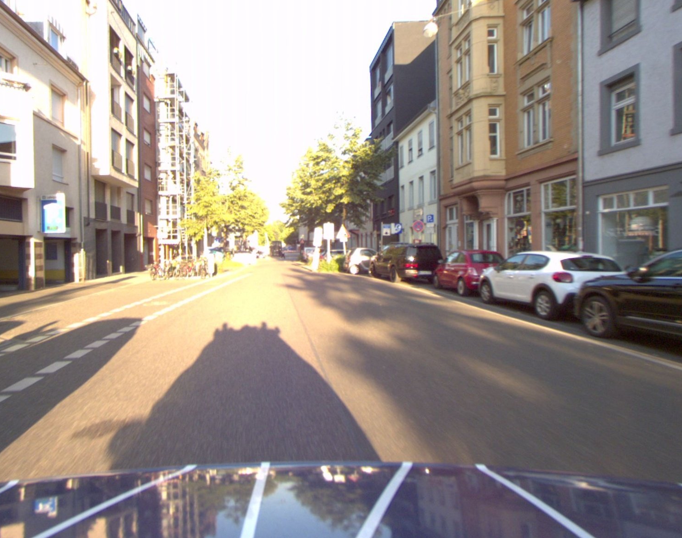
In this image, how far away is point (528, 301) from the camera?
10.4m

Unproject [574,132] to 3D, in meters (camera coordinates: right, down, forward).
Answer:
(7.53, -4.57, 15.44)

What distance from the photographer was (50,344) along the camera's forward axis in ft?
24.0

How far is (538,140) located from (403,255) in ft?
21.6

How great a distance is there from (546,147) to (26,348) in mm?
17510

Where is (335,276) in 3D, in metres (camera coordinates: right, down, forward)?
(-0.52, 0.39, 23.75)

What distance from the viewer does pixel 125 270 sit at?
25.6 metres

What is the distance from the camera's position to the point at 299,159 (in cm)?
5323

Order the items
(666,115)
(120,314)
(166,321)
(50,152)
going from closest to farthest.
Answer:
(166,321), (120,314), (666,115), (50,152)

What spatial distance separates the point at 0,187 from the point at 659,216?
21.9 metres

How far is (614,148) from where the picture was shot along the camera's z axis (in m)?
14.2

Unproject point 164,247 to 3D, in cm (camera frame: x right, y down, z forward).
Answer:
(-1590, -187, 3523)

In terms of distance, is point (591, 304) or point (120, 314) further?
point (120, 314)

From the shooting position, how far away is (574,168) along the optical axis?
15543 millimetres

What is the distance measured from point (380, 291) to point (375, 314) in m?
5.43

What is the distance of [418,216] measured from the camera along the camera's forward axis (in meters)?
30.4

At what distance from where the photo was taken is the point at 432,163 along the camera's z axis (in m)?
28.1

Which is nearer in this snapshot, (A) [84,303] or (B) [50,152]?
(A) [84,303]

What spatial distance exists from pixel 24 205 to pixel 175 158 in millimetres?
21871

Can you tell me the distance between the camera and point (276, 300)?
43.5 feet

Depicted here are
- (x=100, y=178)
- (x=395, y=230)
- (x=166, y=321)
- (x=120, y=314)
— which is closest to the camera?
(x=166, y=321)

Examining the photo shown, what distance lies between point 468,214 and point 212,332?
16.3 metres

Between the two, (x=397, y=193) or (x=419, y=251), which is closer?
(x=419, y=251)
